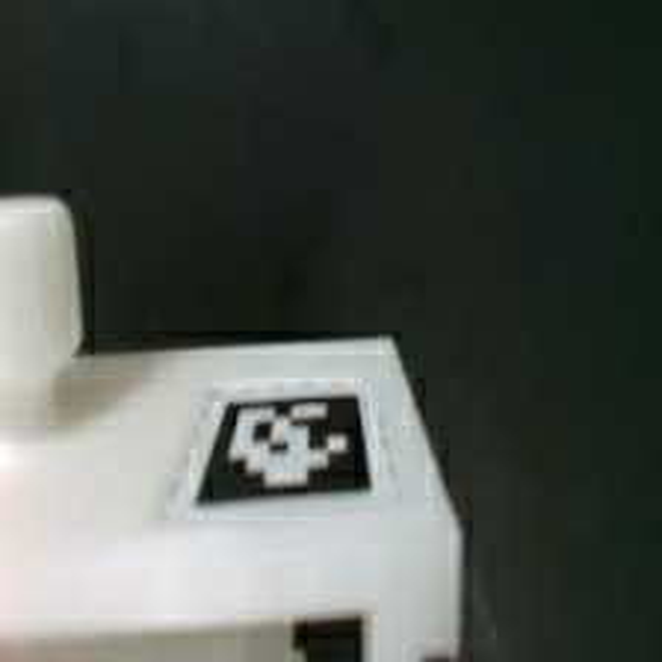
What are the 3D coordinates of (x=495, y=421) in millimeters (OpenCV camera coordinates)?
(49, 17, 145)

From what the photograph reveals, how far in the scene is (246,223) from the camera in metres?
0.13

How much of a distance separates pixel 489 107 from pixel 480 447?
5.8cm

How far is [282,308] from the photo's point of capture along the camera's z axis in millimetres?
136

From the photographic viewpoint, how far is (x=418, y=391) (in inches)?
5.59

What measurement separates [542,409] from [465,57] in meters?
0.07

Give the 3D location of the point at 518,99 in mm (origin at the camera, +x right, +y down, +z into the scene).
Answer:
(51, -36, 131)

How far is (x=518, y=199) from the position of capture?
0.14m

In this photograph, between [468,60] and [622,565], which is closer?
[468,60]

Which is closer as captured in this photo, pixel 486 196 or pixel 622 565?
pixel 486 196

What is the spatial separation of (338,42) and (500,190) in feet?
0.17

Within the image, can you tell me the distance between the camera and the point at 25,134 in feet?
0.41

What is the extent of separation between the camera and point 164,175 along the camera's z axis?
129 mm

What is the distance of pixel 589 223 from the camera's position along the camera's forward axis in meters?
0.14

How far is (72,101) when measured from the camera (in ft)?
0.41

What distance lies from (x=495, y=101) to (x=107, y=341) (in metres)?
0.12

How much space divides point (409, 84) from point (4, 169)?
111mm

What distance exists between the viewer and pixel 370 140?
5.14 inches

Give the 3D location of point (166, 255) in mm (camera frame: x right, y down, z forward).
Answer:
(-48, -11, 132)

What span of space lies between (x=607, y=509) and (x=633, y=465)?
1.1cm

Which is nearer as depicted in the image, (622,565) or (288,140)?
(288,140)
